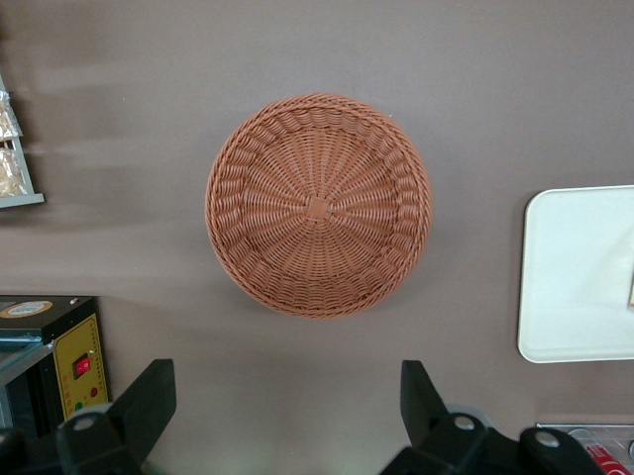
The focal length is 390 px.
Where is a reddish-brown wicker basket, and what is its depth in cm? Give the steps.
Position in the image: (318, 207)
Opposite edges: (206, 205), (431, 205)
Span in the image = 431 − 206 = 225 px
Real span ≈ 28.8 cm
Depth = focal length × real span / span in the image = 390 × 28.8 / 225 = 49.9 cm
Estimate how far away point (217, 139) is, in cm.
53.3
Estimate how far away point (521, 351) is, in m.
0.587
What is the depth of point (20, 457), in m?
0.097
